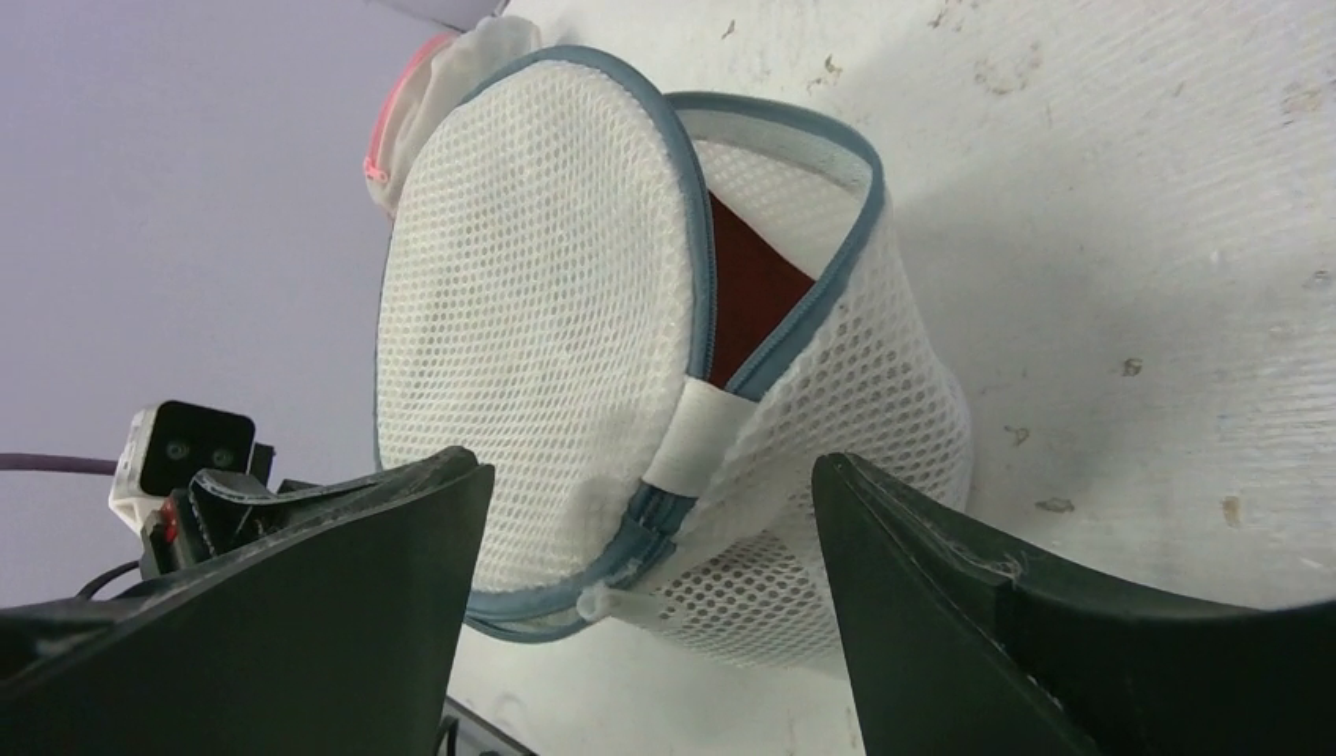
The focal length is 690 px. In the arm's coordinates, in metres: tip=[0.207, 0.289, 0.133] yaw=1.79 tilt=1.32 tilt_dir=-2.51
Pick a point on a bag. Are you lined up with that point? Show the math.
Bag: at (651, 334)
Going straight down, the gripper lands at: (649, 460)
Gap right in the picture ~ 0.002 m
Gap up in the picture ~ 0.027 m
Picture right, in the arm's axes = (cos(yaw), sin(yaw)) = (cos(1.79), sin(1.79)) = (-0.217, 0.976)
Picture up, in the arm's axes = (-sin(yaw), cos(yaw)) = (-0.976, -0.217)
Move = gap right * picture right + gap up * picture up = 0.002 * (-0.217, 0.976) + 0.027 * (-0.976, -0.217) = (-0.027, -0.004) m
Goal = tip + move = (0.207, 0.289) + (-0.027, -0.004) = (0.180, 0.285) m
Distance to move = sqrt((-0.027)**2 + (-0.004)**2) = 0.027 m
Lined up (within 0.02 m)? 0.027 >= 0.02, so no
